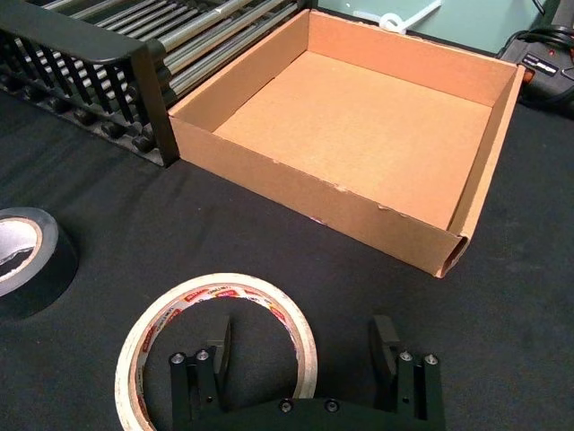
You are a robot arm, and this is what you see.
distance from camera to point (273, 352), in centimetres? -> 17.6 centimetres
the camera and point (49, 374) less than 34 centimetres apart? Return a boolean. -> true
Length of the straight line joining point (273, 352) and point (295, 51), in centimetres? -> 28.7 centimetres
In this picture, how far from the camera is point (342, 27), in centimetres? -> 33.2 centimetres
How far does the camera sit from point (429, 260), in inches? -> 7.8 inches
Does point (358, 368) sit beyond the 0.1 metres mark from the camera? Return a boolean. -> true
